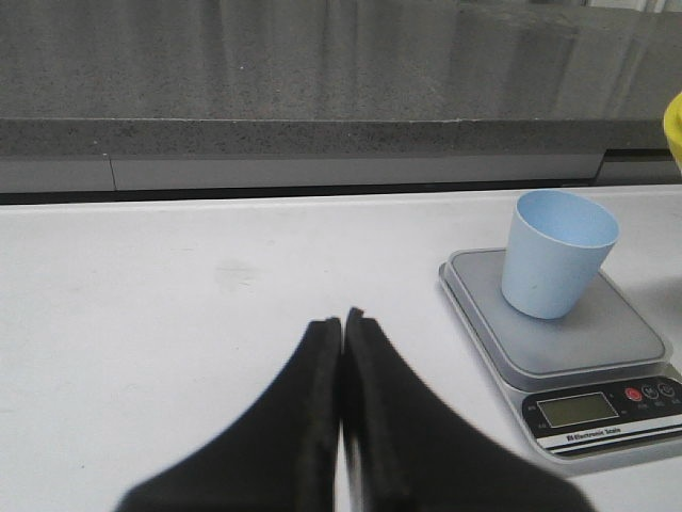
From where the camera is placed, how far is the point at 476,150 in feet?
1.993

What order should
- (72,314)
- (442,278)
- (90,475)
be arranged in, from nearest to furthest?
(90,475), (72,314), (442,278)

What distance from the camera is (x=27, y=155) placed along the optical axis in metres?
0.515

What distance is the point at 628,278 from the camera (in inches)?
20.72

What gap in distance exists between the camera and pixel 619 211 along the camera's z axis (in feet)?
2.079

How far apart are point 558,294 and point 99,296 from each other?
37.5 centimetres

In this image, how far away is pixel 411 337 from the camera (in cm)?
44.1

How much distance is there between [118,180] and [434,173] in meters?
0.358

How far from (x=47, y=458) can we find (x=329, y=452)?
1.084 ft

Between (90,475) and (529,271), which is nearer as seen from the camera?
(90,475)

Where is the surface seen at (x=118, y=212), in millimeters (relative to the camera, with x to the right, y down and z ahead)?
(-235, -21, 554)

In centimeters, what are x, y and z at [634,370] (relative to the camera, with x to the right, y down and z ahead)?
(21.7, 10.2, 39.0)

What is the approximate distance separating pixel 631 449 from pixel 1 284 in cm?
50.6

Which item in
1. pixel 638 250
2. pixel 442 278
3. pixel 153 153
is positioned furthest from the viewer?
pixel 638 250

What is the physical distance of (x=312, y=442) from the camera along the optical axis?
0.070 meters

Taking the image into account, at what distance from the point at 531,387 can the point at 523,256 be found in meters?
0.094

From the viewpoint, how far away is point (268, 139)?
54.8cm

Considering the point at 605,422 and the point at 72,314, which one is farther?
the point at 72,314

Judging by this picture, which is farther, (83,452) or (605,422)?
(605,422)

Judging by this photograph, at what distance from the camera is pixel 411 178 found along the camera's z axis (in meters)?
0.631

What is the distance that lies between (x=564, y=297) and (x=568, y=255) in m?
0.046

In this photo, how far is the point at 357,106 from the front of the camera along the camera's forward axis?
23.19 inches

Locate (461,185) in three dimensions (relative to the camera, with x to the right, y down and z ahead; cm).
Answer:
(15.0, -5.9, 65.3)
